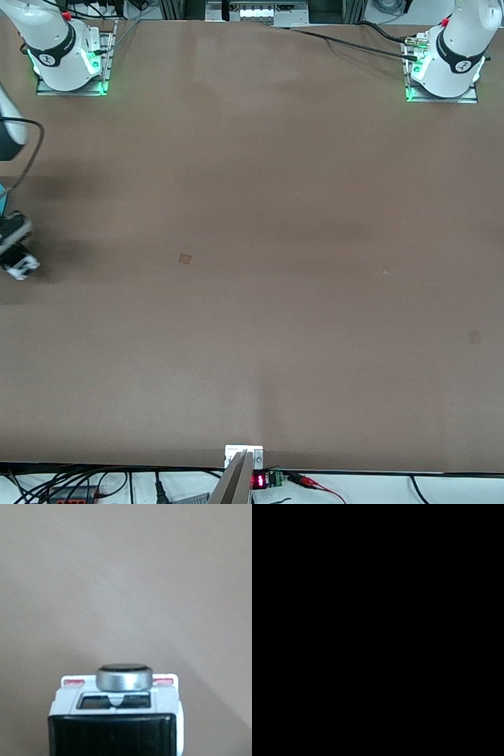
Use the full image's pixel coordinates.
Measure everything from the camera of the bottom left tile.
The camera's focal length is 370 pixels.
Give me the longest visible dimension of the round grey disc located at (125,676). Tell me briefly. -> 2.0cm, roughly.
